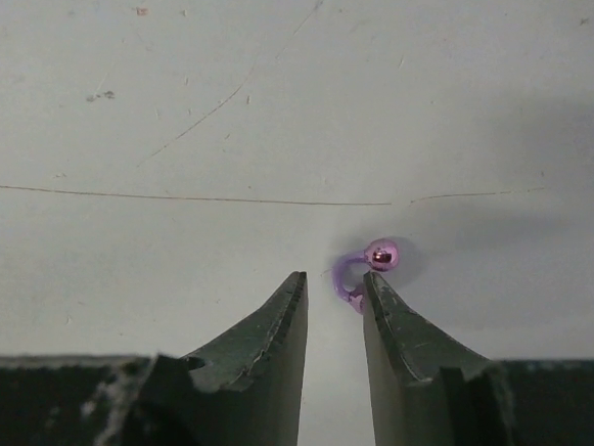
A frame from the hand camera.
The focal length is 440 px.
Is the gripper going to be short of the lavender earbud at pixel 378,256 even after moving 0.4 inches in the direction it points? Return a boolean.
true
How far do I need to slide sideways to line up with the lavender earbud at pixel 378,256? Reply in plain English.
0.7 inches to the right, roughly.
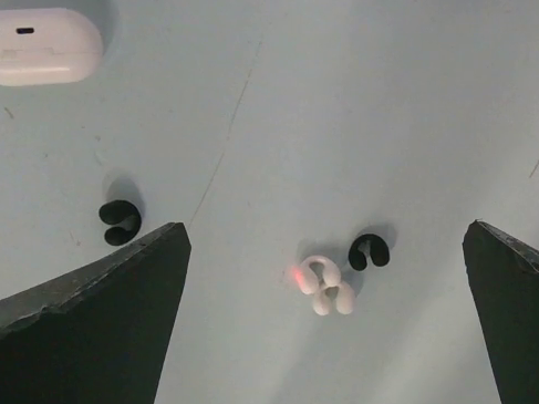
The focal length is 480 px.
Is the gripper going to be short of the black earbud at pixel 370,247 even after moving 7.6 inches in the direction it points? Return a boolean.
false
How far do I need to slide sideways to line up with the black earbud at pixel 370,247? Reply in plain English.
1.1 inches to the right, roughly.
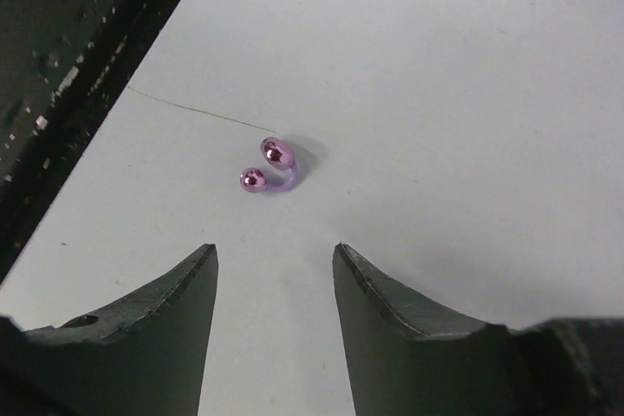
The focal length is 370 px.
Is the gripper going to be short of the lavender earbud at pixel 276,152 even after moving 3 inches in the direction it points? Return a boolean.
false
